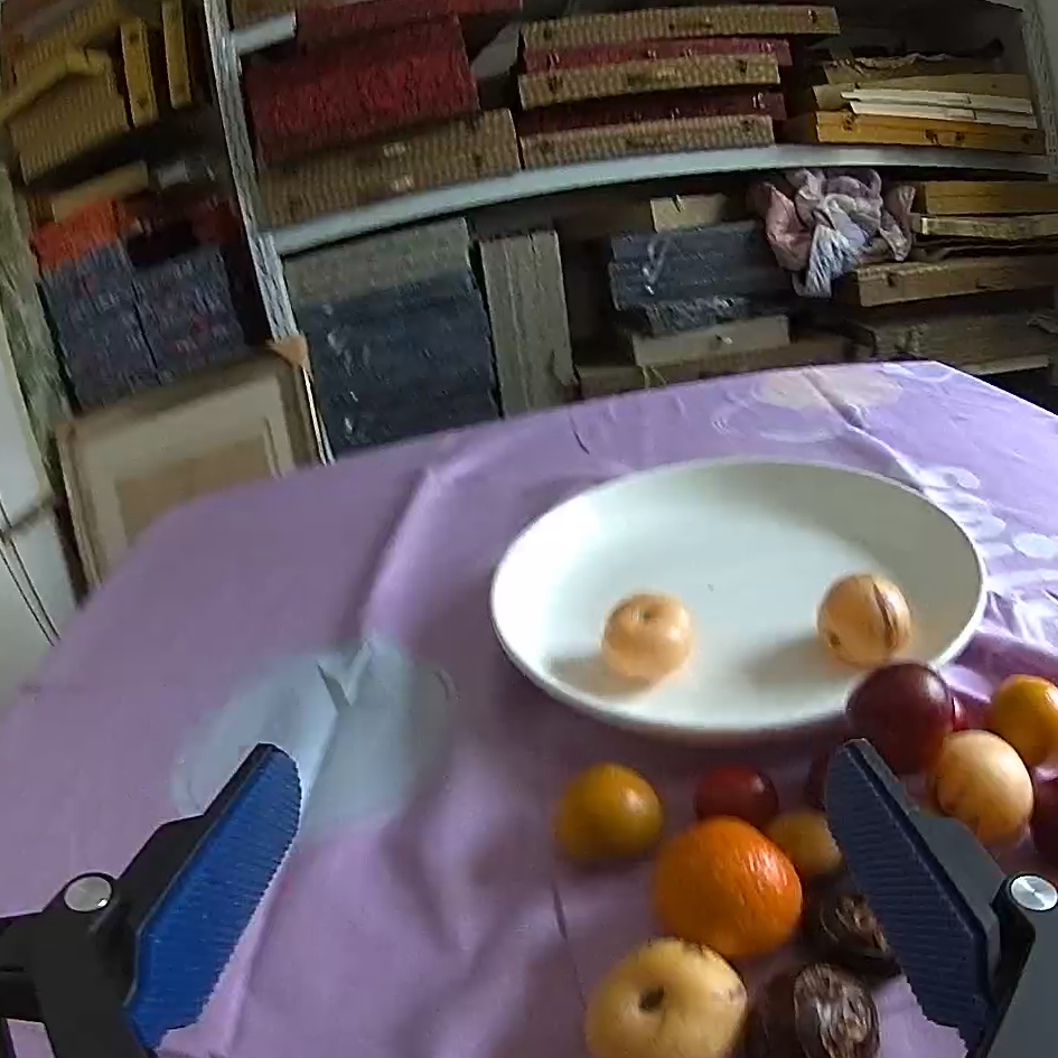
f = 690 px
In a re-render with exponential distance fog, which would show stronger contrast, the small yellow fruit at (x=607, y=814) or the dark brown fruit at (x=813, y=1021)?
the dark brown fruit
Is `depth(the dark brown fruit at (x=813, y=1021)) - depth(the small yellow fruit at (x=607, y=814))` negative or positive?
negative
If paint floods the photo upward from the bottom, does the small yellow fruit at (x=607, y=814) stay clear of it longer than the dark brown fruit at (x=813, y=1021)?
yes
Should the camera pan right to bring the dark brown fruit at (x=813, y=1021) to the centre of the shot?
yes
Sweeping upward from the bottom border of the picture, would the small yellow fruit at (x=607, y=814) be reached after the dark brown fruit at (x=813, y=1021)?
yes
